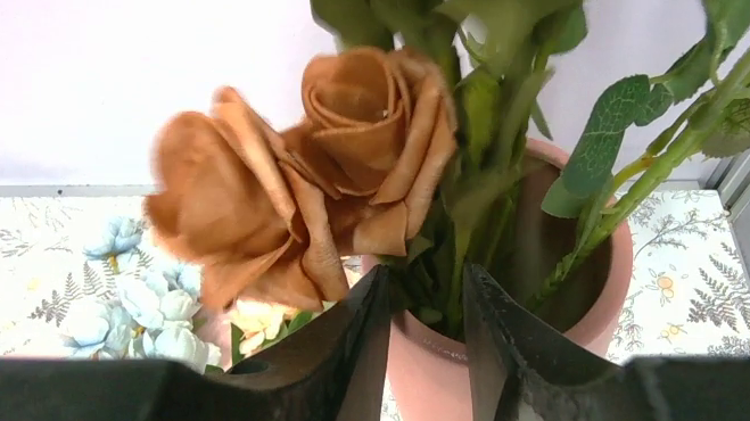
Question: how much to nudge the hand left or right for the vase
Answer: Right by 0.1 cm

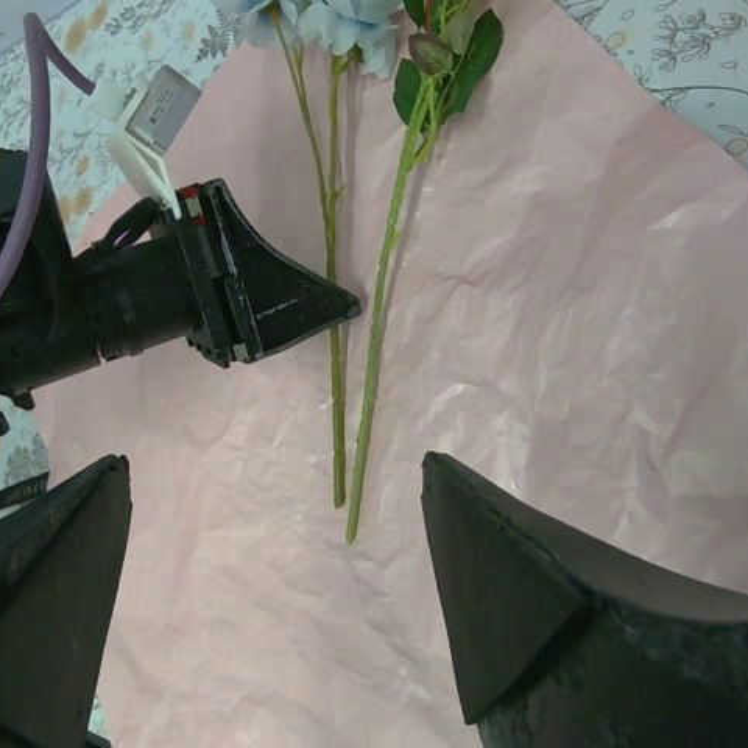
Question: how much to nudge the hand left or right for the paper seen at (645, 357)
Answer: Right by 16.9 cm

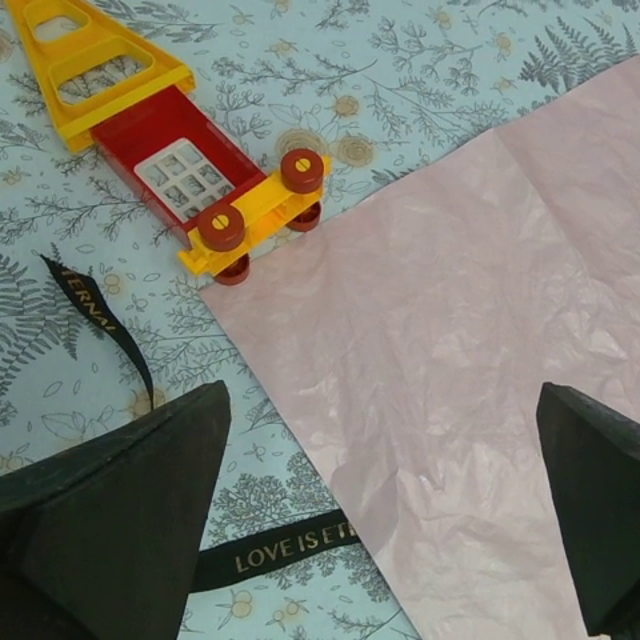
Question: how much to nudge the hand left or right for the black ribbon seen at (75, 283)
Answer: Left by 19.5 cm

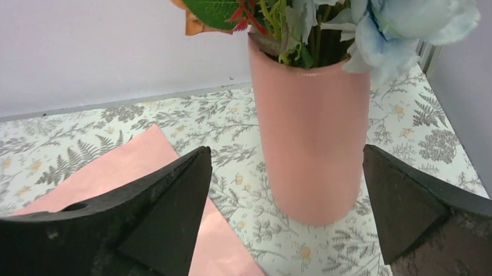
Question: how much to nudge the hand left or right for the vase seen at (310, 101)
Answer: Right by 1.6 cm

